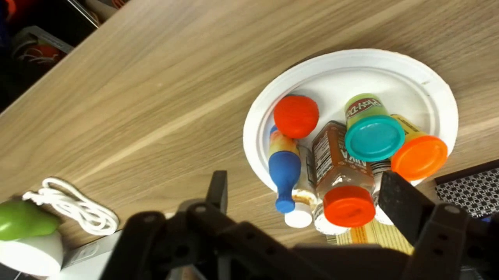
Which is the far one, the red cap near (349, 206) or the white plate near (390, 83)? The white plate.
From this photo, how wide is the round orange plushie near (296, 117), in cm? 4.3 cm.
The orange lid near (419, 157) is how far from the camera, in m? 0.261 m.
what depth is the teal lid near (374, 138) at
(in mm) 250 mm.
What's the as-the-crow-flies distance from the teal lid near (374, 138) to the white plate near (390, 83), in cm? 6.5 cm.
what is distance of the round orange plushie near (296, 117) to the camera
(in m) 0.270 m.
